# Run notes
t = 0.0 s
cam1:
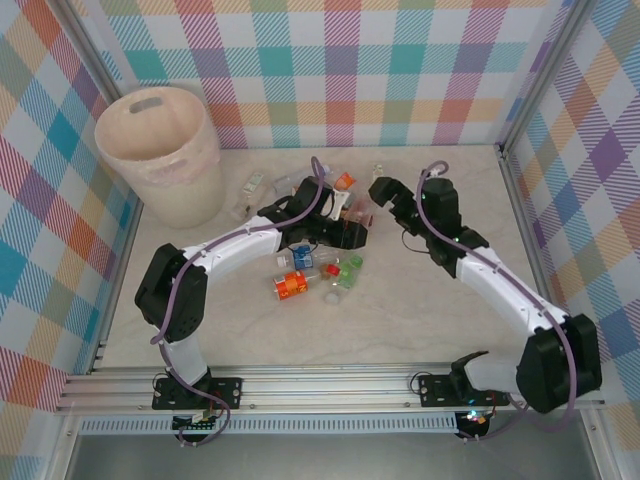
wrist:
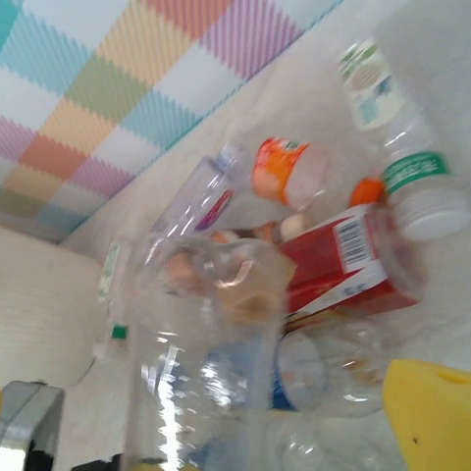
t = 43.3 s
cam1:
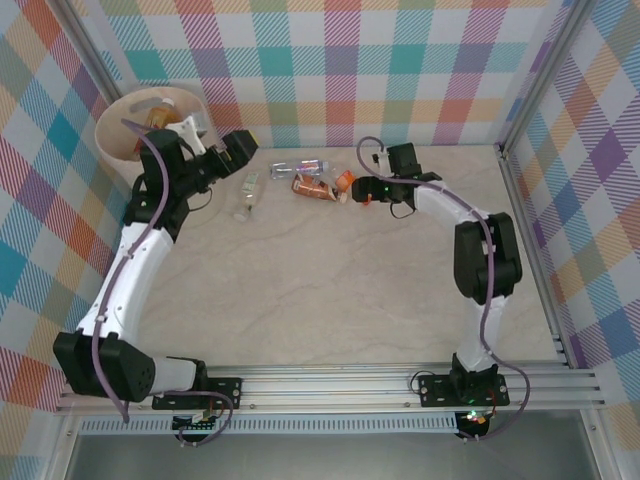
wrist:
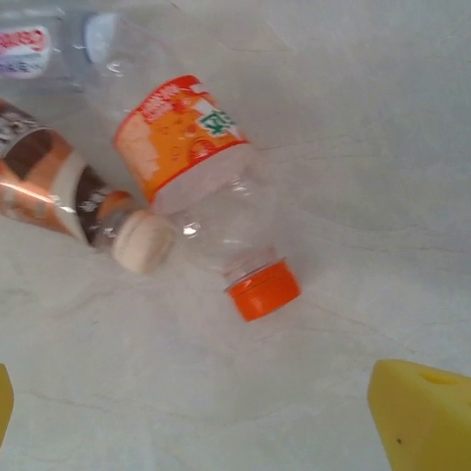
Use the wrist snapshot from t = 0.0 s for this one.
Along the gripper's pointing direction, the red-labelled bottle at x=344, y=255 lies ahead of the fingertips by 15 cm.
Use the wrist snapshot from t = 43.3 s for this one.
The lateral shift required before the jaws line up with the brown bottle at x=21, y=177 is 8 cm left.
